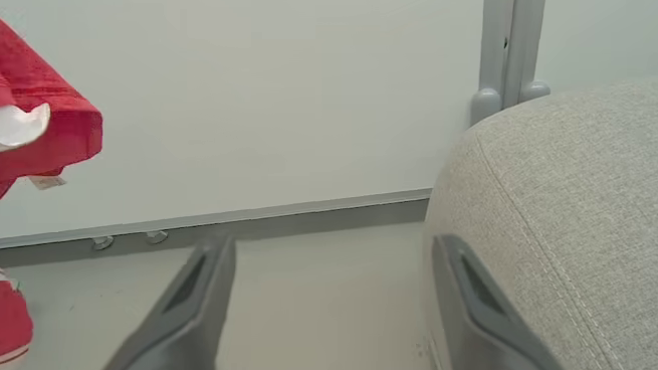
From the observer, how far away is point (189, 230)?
888mm

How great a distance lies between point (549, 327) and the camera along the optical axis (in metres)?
0.265

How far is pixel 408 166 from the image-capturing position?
2.585 feet

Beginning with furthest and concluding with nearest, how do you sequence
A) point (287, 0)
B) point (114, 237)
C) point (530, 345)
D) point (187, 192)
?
point (114, 237)
point (187, 192)
point (287, 0)
point (530, 345)

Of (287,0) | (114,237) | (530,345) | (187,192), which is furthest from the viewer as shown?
(114,237)

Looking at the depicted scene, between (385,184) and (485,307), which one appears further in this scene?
(385,184)

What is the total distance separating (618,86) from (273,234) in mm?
616

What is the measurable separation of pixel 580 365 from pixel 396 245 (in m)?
0.600

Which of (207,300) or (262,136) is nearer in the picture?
(207,300)

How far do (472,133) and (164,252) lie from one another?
64.4 centimetres

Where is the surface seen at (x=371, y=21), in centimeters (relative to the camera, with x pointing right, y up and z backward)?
(5.6, 21.4, -67.8)

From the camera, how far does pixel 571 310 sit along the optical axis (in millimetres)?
261

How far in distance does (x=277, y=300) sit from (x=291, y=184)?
189 millimetres

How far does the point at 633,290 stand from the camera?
247 millimetres

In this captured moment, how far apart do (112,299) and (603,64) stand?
844mm

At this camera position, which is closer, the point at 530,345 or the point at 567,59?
the point at 530,345

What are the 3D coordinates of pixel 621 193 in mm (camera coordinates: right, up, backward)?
(179, -5, -302)

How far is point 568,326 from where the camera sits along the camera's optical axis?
25.7 centimetres

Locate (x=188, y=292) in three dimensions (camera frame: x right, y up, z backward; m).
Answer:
(-0.027, -0.021, -0.093)

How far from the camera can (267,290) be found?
78.0cm

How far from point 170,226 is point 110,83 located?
253mm

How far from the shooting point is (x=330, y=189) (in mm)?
806

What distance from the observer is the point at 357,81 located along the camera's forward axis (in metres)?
0.717
